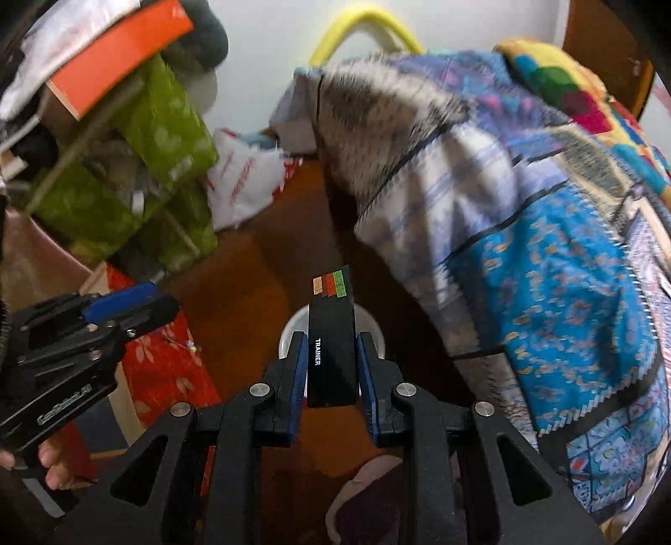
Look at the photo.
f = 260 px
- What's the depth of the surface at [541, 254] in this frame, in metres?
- Approx. 0.182 metres.
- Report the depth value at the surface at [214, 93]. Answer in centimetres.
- Approx. 66.7 centimetres.
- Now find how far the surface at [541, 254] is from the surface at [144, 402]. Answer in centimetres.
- Approx. 57.7 centimetres.
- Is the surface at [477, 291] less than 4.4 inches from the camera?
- Nope.
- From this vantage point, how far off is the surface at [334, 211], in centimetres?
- Approx. 64.9 centimetres.
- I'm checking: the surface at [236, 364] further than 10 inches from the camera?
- Yep.
